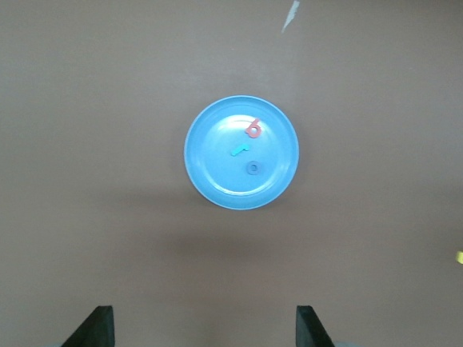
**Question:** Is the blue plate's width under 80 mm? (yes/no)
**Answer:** no

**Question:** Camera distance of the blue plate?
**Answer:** 552 mm

